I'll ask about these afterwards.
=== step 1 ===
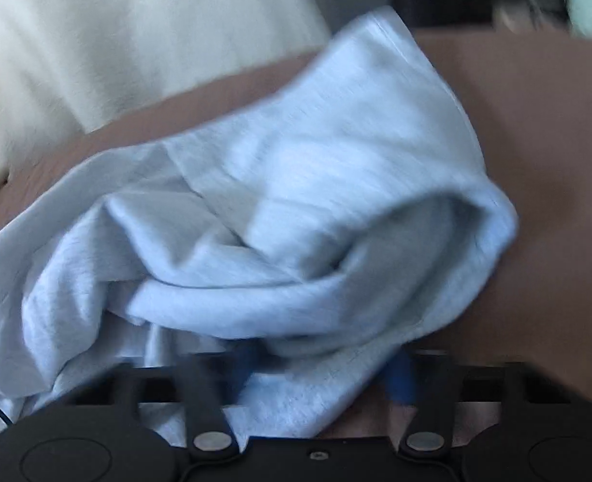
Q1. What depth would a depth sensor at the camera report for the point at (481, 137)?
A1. approximately 0.202 meters

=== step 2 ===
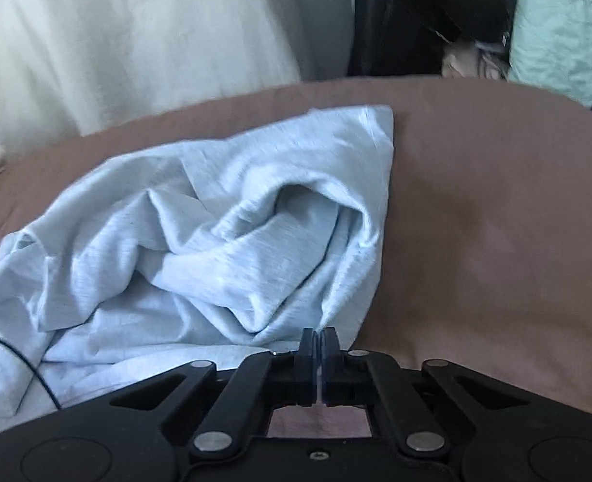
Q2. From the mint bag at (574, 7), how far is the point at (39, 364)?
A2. approximately 0.990 meters

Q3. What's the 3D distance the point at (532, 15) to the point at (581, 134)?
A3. approximately 0.395 meters

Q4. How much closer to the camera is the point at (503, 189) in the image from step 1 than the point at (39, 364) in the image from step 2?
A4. 0.048 meters

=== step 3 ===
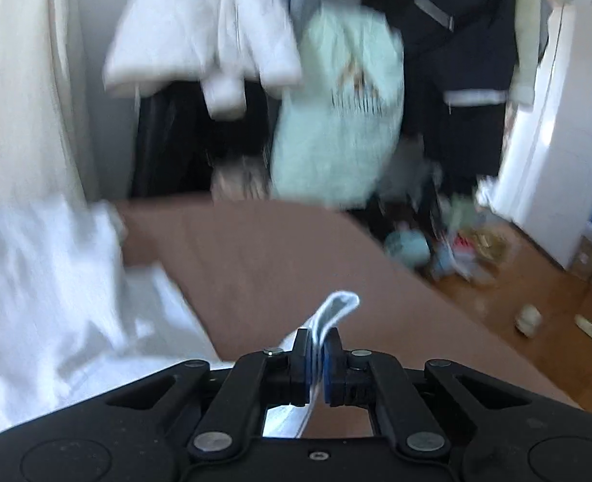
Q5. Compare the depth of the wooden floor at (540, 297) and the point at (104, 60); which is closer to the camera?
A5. the point at (104, 60)

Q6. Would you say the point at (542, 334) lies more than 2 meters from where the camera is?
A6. no

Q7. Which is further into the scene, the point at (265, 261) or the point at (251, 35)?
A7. the point at (251, 35)

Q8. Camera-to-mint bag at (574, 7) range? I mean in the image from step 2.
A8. approximately 0.455 meters

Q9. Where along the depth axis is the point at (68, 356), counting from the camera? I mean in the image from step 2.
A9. approximately 0.220 meters

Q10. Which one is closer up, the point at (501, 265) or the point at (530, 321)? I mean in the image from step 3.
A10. the point at (530, 321)

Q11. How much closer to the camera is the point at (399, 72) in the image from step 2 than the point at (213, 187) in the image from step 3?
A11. 0.298 meters

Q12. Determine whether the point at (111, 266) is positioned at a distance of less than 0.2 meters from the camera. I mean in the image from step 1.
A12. yes

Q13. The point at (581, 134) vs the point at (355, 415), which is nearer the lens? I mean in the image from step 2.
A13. the point at (355, 415)

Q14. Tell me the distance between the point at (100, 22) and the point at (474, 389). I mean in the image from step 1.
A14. approximately 0.720 meters

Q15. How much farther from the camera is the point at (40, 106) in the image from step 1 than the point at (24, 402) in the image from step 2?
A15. 0.389 meters

